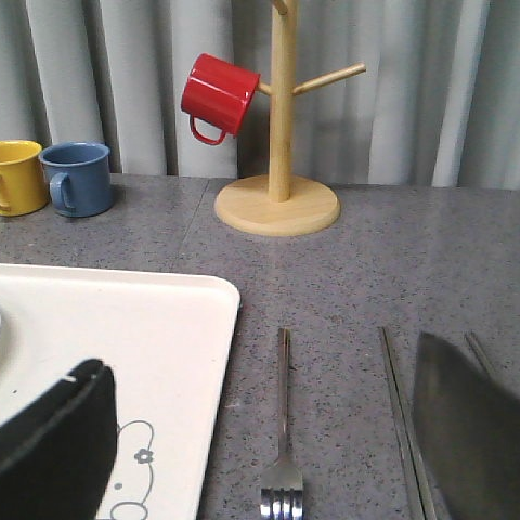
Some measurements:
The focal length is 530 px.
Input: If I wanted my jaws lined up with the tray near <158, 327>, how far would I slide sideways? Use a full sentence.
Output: Taken left-right from the claw, the tray near <158, 327> is located 8.6 centimeters left.
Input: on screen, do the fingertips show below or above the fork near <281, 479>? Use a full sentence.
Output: The fingertips appear above the fork near <281, 479> in the image.
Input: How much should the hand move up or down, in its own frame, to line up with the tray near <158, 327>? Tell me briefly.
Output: Shift 14.4 centimeters down.
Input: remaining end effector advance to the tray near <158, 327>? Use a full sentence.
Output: The gripper's remaining advance to be level with the tray near <158, 327> is 28.7 centimeters.
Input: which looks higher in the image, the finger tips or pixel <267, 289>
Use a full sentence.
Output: In the image, pixel <267, 289> appears higher than the finger tips.
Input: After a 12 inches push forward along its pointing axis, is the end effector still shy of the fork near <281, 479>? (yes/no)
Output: no
